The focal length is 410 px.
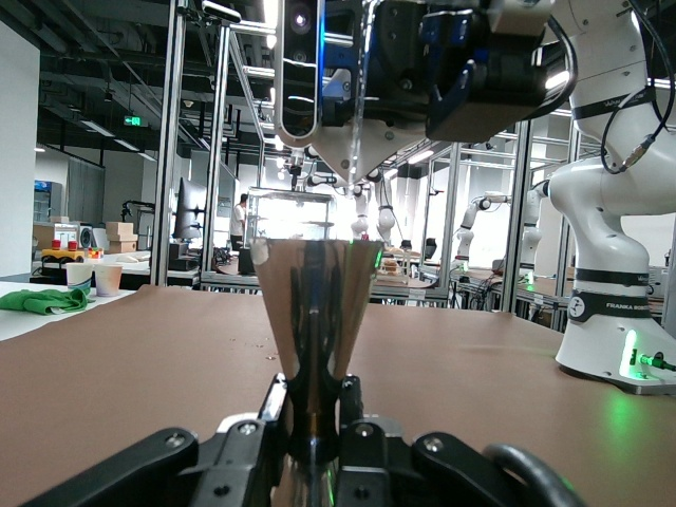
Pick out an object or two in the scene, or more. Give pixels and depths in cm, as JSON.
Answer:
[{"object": "jigger", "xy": [315, 326], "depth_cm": 13.1}, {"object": "stream", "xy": [353, 160], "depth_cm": 25.2}]

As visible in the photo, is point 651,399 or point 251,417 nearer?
point 251,417

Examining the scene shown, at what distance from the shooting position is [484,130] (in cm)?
23.1

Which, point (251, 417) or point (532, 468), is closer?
point (532, 468)

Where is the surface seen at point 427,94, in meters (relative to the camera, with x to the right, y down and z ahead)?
(0.051, -0.097, 0.243)

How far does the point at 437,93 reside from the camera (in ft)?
0.763

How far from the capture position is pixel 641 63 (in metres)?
0.635

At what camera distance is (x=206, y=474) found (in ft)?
0.325

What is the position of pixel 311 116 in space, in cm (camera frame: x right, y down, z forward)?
(-1.6, -7.7, 22.3)

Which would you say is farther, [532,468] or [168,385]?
[168,385]

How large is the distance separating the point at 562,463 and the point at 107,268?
3.829 feet

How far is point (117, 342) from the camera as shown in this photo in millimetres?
679

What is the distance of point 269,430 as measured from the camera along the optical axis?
126mm

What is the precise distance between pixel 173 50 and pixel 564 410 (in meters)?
1.344

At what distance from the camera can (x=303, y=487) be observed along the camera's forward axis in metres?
0.133

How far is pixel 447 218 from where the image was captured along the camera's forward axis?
205.0 cm

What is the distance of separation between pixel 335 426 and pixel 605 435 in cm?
48.4

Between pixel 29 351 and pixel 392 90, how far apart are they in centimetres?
65.3
